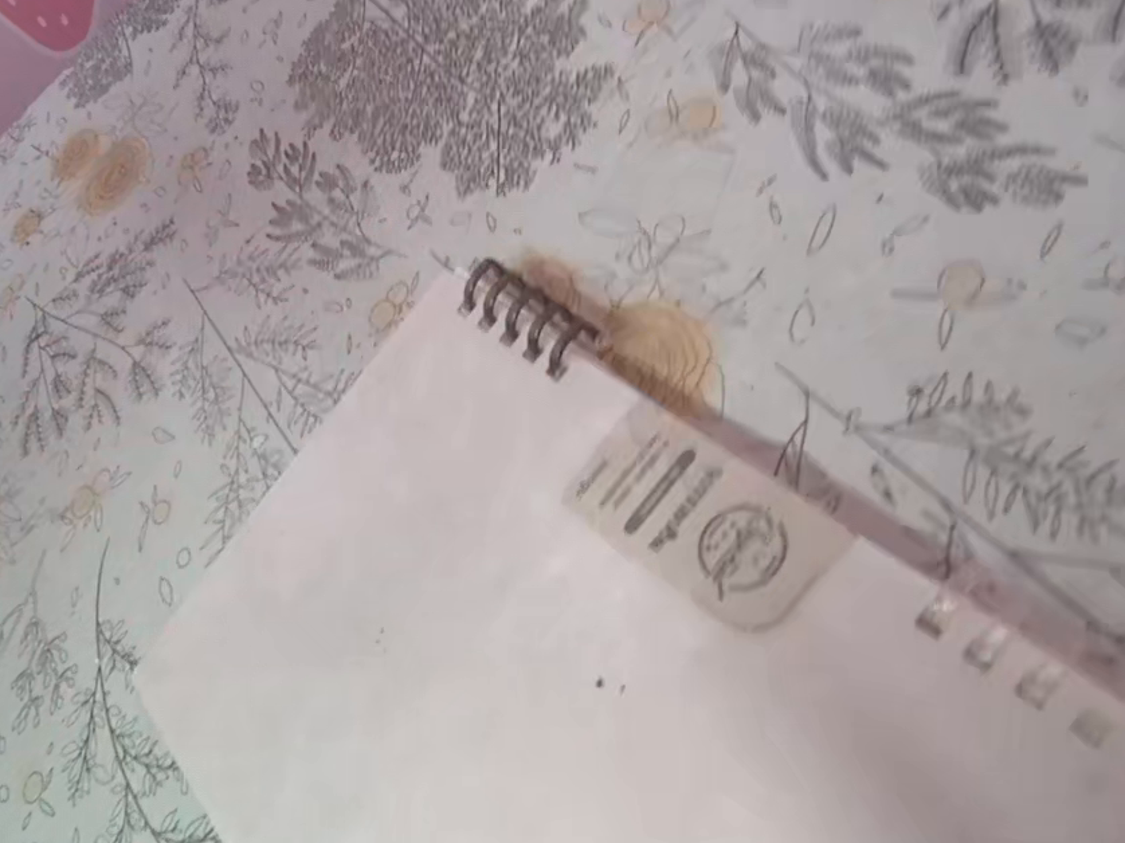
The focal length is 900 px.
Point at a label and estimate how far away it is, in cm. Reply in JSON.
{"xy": [666, 494], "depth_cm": 21.8}
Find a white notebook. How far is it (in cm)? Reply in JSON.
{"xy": [585, 818], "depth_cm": 19.9}
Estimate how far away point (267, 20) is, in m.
0.39
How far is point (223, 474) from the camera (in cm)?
29.7
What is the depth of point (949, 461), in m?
0.19
